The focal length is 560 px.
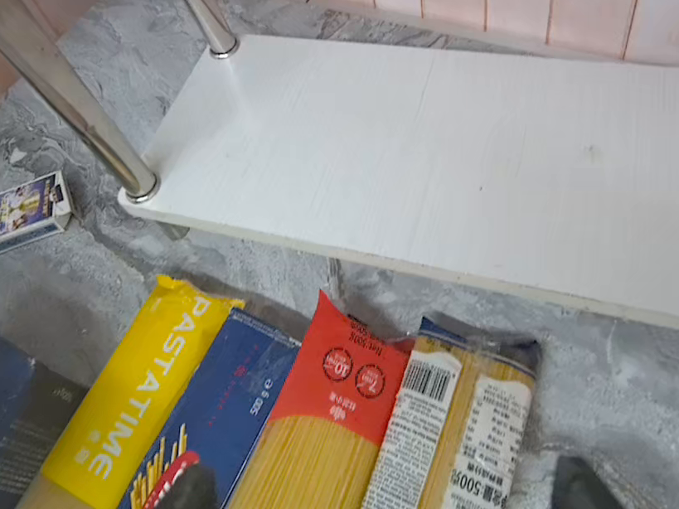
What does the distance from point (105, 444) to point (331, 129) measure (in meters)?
0.270

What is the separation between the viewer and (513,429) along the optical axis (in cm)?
36.5

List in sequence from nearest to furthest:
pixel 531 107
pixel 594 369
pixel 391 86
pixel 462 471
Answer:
pixel 462 471, pixel 594 369, pixel 531 107, pixel 391 86

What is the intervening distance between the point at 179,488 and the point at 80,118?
1.204 ft

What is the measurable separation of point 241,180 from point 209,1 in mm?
167

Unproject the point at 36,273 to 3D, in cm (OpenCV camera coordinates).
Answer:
(-28.1, 1.2, 54.8)

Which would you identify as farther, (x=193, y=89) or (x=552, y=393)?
(x=193, y=89)

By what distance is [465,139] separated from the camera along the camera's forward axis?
0.420m

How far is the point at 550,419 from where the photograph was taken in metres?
0.383

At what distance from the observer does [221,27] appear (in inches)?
20.27

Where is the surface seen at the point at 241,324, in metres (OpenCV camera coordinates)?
(-0.071, 0.045, 0.430)

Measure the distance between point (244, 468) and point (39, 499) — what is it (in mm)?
145

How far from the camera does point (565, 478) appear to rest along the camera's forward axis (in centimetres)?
9.4

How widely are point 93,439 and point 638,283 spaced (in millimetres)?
379

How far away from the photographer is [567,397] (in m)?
0.386

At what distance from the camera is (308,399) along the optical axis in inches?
15.37

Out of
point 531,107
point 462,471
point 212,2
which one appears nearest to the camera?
point 462,471

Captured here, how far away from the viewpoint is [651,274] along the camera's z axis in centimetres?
34.1

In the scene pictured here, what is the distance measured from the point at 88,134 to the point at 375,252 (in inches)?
8.75

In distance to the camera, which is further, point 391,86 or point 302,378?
point 391,86

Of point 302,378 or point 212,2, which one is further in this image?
point 212,2

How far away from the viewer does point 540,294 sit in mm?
360

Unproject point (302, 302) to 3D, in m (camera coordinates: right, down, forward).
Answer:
(-0.029, 0.034, 0.467)
